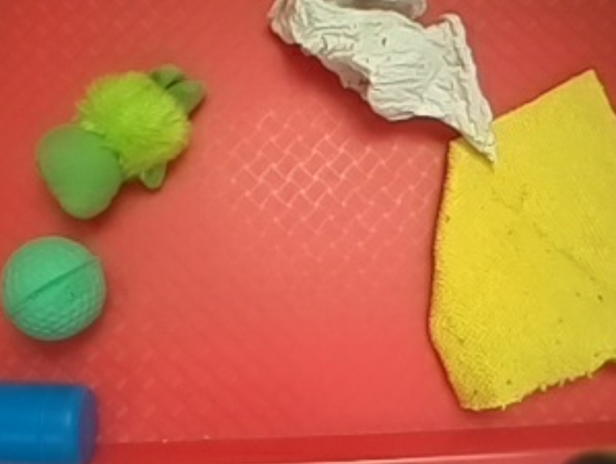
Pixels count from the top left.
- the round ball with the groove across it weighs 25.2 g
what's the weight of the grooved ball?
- 25.2 g
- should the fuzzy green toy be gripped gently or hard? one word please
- gently
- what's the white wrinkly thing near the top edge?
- a crumpled piece of paper
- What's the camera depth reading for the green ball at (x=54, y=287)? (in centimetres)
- 24.5 centimeters
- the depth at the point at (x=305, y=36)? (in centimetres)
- 27.5 centimeters
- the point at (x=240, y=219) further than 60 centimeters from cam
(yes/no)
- no
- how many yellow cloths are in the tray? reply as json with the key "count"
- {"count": 1}
